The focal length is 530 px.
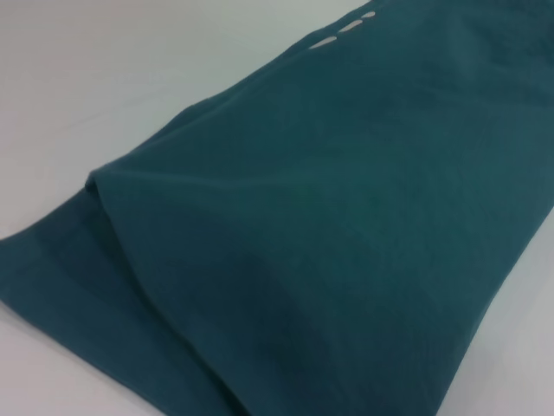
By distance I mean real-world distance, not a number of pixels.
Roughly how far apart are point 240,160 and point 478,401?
18.1 cm

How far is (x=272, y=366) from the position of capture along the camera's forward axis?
9.21 inches

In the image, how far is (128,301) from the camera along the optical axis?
0.258 meters

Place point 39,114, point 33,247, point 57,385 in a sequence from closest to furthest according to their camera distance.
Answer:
point 57,385 < point 33,247 < point 39,114

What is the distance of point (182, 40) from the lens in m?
0.477

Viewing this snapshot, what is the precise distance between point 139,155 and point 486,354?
0.218 meters

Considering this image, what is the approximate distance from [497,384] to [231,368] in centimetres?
11.9

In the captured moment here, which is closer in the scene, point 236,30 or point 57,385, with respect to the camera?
point 57,385

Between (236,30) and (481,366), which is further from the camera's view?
(236,30)

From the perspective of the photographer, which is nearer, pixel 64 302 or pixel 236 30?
pixel 64 302

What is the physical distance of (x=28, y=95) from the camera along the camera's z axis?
396mm

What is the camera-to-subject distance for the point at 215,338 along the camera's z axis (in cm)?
24.2

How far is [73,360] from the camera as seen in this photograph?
0.237 m

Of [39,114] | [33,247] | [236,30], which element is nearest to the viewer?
[33,247]

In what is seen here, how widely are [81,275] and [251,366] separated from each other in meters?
0.100

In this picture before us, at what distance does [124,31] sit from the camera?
19.07 inches

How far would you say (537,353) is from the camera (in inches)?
9.87

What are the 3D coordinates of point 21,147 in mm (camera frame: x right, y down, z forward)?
(-164, -42, 349)

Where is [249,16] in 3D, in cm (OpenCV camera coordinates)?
(-2.1, -19.2, 52.1)

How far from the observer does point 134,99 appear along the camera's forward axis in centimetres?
39.9

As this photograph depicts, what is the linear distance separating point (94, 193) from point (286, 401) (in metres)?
0.159

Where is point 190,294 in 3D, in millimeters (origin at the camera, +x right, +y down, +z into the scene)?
(-39, 40, 254)
